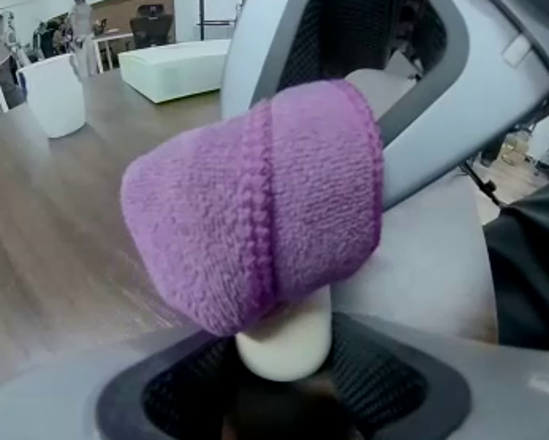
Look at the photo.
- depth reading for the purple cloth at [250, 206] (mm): 57
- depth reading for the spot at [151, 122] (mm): 263
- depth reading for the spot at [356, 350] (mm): 63
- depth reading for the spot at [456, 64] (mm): 60
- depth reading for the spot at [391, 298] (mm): 127
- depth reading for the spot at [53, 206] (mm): 154
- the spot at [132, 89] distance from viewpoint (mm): 362
